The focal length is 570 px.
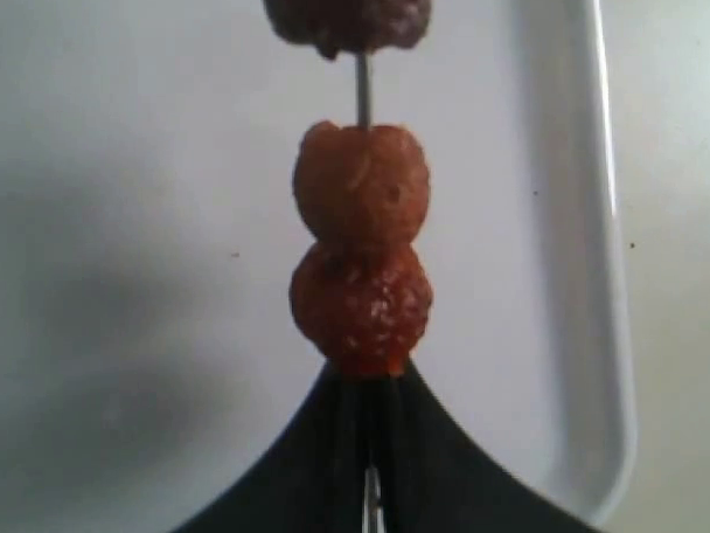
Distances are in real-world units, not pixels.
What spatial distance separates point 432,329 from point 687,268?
9.7cm

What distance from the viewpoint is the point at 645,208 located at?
17.8 cm

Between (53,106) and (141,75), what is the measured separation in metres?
0.017

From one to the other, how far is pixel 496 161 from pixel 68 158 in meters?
0.101

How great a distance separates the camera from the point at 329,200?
8.4 cm

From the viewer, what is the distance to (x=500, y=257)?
0.158 metres

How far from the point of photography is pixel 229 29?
0.118 metres

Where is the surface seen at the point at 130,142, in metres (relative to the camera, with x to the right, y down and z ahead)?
(-0.045, -0.025, 0.116)

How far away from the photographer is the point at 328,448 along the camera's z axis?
0.080 meters

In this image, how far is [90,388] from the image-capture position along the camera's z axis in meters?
0.124

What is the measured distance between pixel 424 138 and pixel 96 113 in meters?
0.074

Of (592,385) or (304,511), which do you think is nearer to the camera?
(304,511)

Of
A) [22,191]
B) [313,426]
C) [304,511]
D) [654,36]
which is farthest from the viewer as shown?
[654,36]

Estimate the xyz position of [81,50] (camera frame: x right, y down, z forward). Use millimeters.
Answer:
(-52, -41, 109)

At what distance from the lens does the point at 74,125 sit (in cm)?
11.1

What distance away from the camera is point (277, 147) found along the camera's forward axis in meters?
0.127

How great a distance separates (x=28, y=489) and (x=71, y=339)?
0.108ft

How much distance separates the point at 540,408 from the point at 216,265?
108 millimetres

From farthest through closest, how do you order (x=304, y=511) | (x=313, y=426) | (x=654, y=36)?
(x=654, y=36), (x=313, y=426), (x=304, y=511)

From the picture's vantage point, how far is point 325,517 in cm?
6.4

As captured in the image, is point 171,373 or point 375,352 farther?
point 171,373

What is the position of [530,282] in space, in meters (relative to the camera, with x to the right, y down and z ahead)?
(0.050, 0.004, 0.164)

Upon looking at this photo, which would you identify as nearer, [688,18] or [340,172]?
[340,172]
